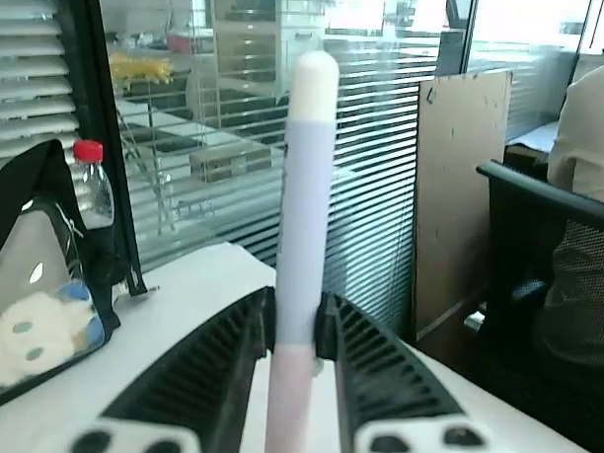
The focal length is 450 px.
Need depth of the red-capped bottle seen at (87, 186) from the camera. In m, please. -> 0.460 metres
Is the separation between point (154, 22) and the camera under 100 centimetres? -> yes
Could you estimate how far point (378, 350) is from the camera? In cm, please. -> 10.6 centimetres
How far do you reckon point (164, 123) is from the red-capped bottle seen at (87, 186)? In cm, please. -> 18.7 centimetres
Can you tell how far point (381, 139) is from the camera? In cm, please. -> 94.5 centimetres
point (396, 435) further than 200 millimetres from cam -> no
